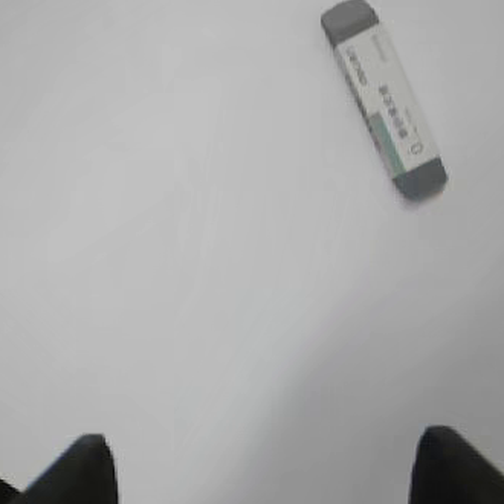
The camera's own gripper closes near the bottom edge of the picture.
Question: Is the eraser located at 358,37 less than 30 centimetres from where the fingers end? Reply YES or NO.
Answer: YES

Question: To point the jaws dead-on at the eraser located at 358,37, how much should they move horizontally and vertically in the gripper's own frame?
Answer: 3.1 centimetres right, then 6.0 centimetres up

